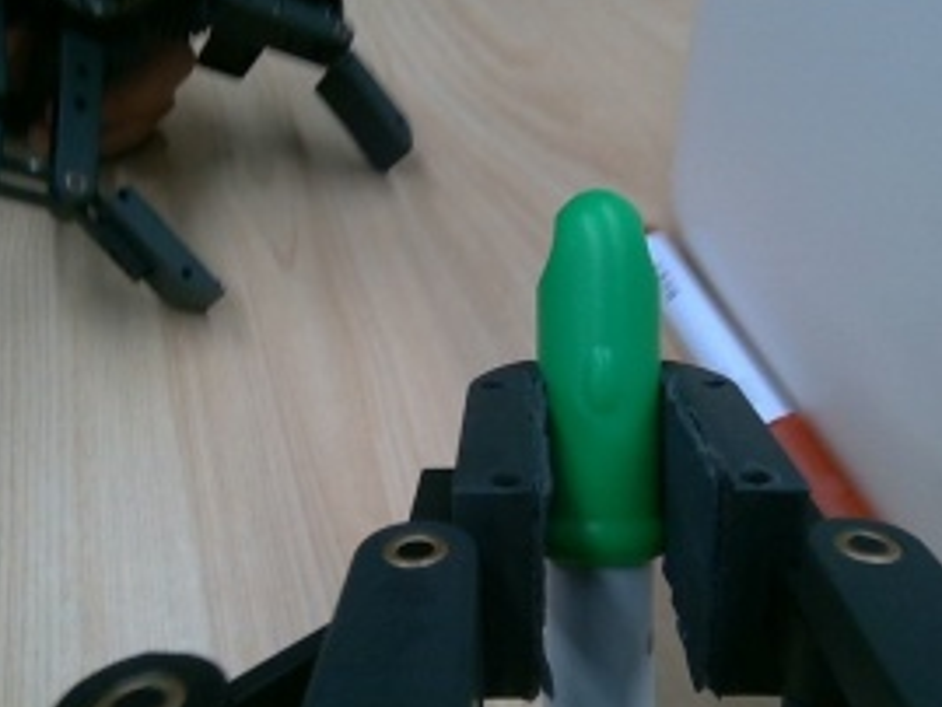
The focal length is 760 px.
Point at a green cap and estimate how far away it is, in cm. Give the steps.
Position in the image: (600, 285)
Opposite edges: (598, 190), (598, 565)
Size in the image = 565 − 190 = 375 px
Actual size ≈ 5.1 cm
Distance from the camera = focal length × actual size ÷ size in the image = 760 × 5.1 ÷ 375 = 10.3 cm
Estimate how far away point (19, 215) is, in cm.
26.8
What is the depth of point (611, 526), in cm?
9.3
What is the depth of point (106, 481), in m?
0.20
